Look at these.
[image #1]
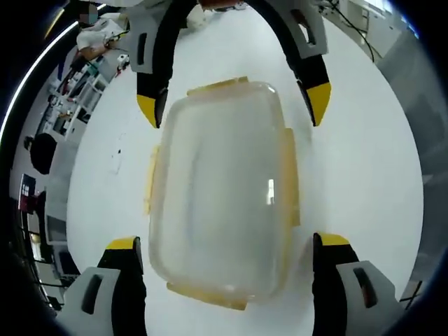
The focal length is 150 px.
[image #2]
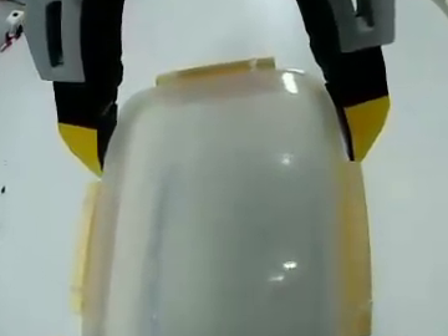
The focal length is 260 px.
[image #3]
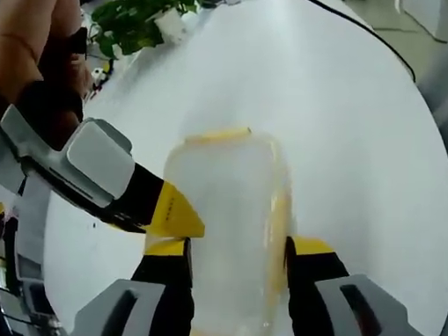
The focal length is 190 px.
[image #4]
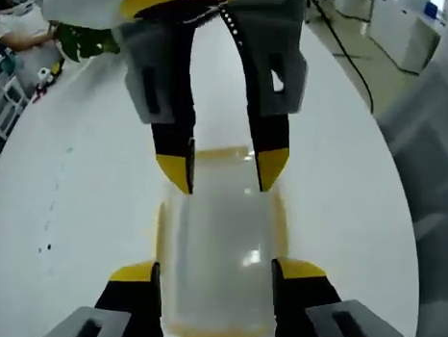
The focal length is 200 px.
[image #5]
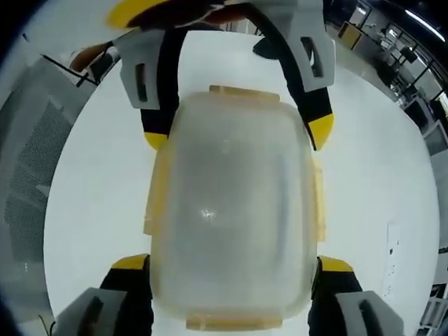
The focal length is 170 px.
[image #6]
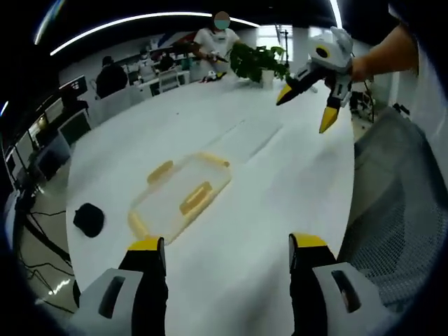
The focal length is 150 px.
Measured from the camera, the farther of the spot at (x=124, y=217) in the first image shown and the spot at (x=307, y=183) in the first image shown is the spot at (x=124, y=217) in the first image shown.
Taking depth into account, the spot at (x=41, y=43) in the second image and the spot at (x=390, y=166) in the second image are 8.2 in apart.
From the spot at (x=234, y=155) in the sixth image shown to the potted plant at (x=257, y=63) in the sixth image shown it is 26.0 in.
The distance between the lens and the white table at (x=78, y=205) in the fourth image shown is 11.0 in.
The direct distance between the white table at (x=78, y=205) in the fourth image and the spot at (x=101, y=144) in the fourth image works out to 5.0 in.
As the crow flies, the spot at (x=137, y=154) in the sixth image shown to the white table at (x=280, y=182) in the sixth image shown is 14.0 in.
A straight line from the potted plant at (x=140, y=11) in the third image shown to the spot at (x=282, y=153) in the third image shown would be 20.2 in long.
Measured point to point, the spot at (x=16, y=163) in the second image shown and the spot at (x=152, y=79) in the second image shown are 7.9 in apart.
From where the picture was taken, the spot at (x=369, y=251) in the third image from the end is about 7.7 in away.
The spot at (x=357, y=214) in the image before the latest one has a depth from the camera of 6.8 in.
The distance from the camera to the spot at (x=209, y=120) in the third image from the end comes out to 12.8 in.
